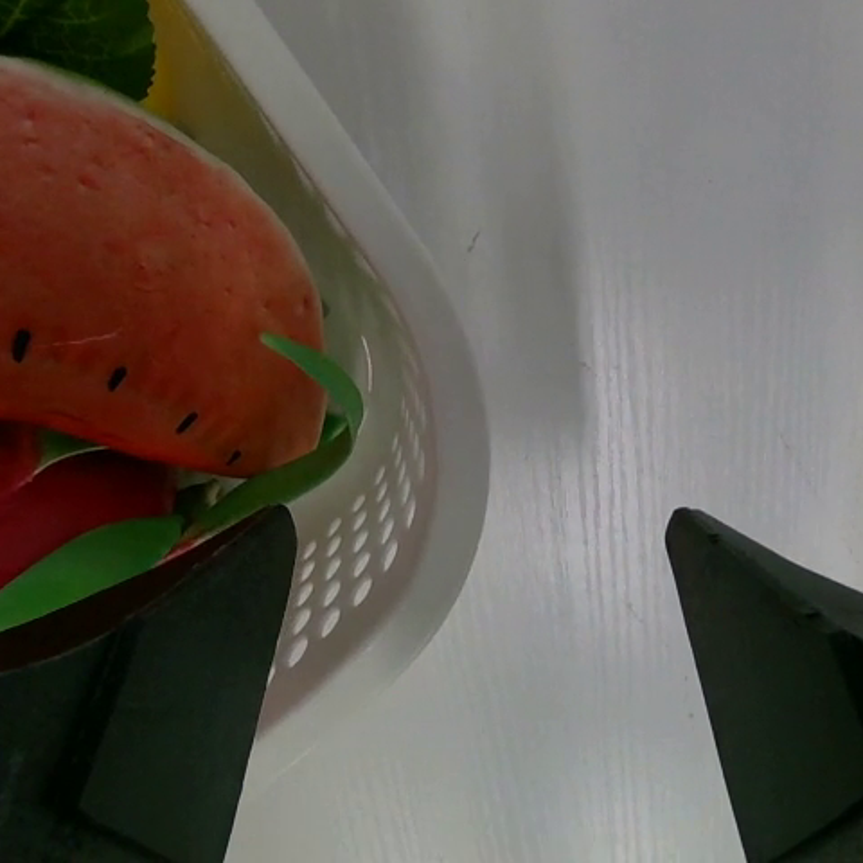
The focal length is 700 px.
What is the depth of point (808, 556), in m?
0.24
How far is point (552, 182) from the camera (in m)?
0.21
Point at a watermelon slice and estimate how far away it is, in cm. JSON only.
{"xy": [106, 274], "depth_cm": 12.1}
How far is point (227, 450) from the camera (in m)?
0.14
